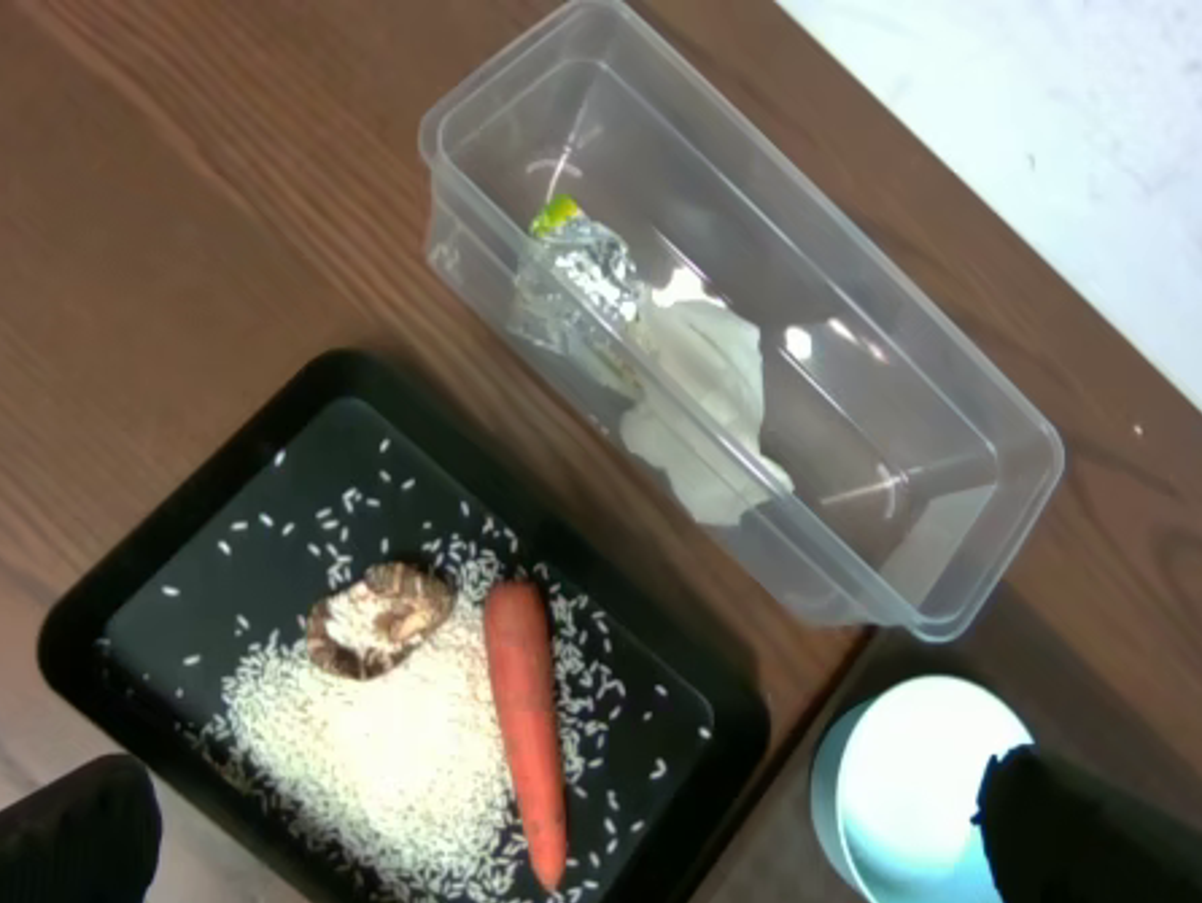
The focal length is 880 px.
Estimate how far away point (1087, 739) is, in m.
0.497
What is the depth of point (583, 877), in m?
0.400
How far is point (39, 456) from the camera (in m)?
0.380
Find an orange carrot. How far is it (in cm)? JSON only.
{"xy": [516, 618], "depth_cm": 39.1}
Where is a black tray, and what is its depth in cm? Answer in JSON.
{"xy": [125, 624], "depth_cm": 37.2}
